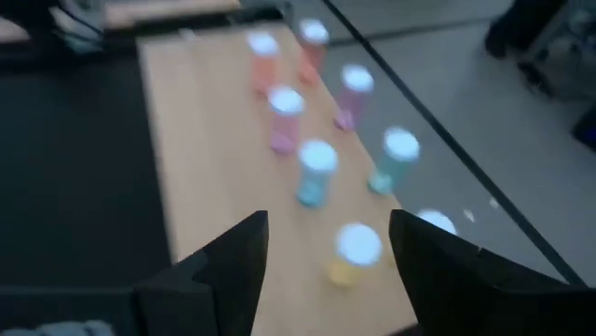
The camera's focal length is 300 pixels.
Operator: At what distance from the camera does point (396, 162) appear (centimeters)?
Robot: 23.8 cm
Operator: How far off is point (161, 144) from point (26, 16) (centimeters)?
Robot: 43.4 cm
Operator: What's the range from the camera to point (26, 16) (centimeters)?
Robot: 49.4 cm
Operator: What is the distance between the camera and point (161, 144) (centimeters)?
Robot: 29.1 cm
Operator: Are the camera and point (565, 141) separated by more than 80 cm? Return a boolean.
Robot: true
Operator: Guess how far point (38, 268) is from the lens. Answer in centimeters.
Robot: 35.2 cm
